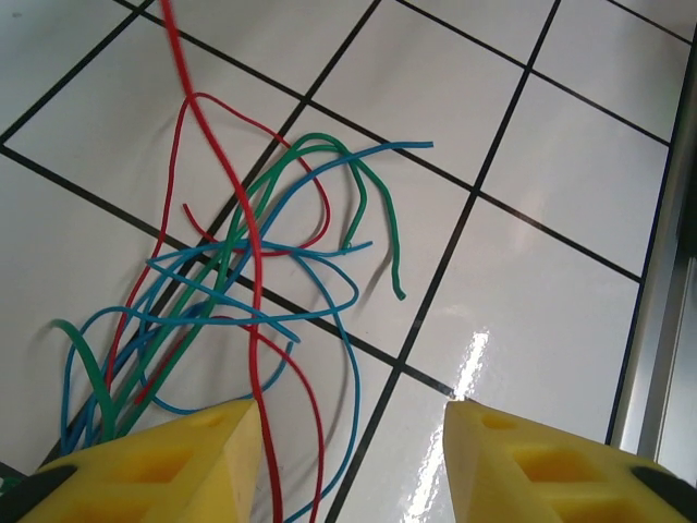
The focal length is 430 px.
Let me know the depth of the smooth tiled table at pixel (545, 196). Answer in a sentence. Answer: In camera coordinates, the smooth tiled table at pixel (545, 196) has a depth of 23.0 centimeters.
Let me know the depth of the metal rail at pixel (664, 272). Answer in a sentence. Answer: Looking through the camera, the metal rail at pixel (664, 272) is about 22.6 centimeters away.
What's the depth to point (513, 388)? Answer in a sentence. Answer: Measured from the camera, point (513, 388) is 19.1 centimeters away.
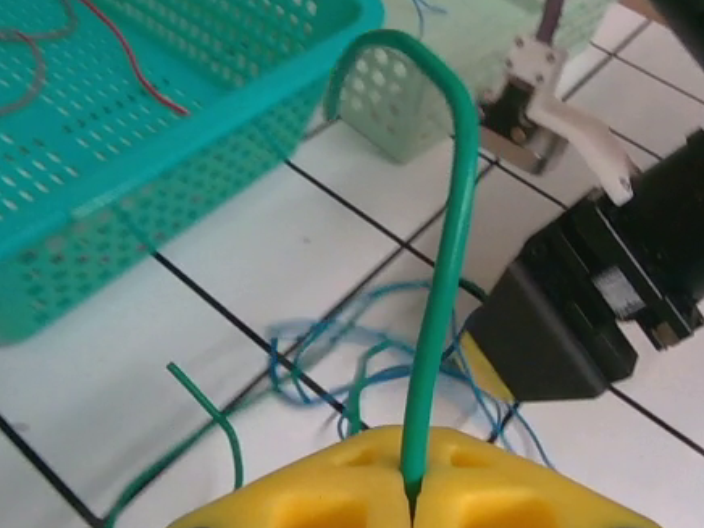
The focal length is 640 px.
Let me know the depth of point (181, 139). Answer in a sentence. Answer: In camera coordinates, point (181, 139) has a depth of 24.6 centimeters.
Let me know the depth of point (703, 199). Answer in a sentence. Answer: Looking through the camera, point (703, 199) is about 21.9 centimeters away.
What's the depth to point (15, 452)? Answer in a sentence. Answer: Measured from the camera, point (15, 452) is 27.3 centimeters away.
